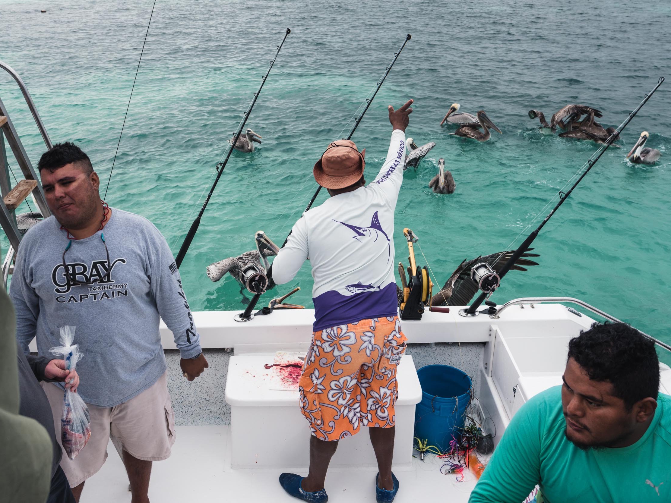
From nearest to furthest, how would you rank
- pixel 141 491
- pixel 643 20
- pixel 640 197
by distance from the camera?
pixel 141 491 → pixel 640 197 → pixel 643 20

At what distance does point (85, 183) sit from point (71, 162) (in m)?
0.09

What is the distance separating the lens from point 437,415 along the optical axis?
2.78 metres

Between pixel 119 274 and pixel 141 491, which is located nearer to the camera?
pixel 119 274

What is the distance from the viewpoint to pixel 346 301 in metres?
2.18

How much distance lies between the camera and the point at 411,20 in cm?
2069

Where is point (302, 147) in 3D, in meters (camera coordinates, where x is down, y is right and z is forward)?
(-2.08, -0.67, 10.91)

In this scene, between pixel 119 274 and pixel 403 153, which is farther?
pixel 403 153

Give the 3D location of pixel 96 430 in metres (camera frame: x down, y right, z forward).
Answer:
(0.70, -0.94, 2.13)

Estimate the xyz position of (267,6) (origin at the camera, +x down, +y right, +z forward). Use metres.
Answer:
(-9.94, -2.76, 22.08)

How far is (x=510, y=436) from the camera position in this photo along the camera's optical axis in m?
1.49

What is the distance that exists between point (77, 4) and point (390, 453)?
26091 millimetres

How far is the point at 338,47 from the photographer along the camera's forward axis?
17.0 metres

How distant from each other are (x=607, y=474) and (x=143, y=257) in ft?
5.35

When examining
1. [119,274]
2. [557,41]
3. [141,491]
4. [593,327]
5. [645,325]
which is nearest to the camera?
[593,327]

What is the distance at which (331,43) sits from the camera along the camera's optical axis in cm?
1750

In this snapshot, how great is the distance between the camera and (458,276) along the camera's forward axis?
177 inches

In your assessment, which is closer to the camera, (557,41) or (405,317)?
(405,317)

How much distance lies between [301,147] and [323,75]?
4532mm

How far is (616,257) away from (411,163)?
355 cm

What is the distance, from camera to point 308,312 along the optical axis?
3.04 metres

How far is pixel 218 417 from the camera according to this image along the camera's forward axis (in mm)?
3054

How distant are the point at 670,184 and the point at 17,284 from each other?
10.6 metres
